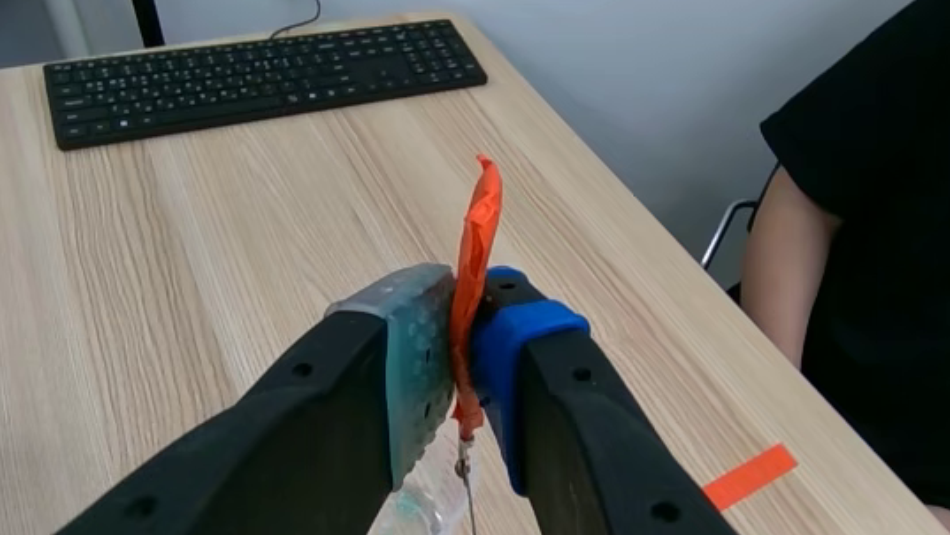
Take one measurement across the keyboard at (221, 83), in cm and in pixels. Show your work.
Real size: about 41.7 cm
Edge pixels: (50, 108), (467, 49)
Size in pixels = sqrt((467 - 50)^2 + (108 - 49)^2) = 421 px
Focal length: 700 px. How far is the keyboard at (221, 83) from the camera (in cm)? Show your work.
Distance from the camera = focal length * real size / size in pixels = 700 * 41.7 / 421 = 69.3 cm
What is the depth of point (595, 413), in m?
0.081
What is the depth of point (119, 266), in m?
0.532
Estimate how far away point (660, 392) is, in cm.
53.4
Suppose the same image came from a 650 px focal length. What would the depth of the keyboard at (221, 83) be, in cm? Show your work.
Distance from the camera = focal length * real size / size in pixels = 650 * 41.7 / 421 = 64.4 cm
